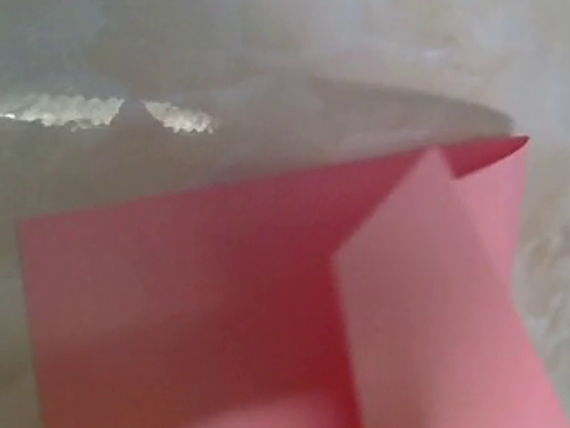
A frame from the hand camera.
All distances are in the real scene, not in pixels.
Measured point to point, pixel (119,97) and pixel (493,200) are 7.6 cm apart.
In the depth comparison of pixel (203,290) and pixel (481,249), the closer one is pixel (203,290).
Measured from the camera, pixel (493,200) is 12.3 cm away.
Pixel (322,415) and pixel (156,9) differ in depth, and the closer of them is pixel (156,9).
